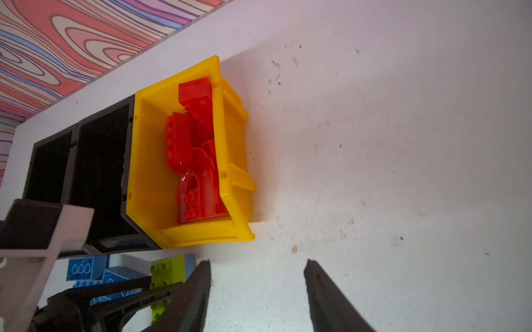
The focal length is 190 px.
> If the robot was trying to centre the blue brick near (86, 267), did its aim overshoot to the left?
no
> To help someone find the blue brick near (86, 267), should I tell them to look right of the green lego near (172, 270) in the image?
no
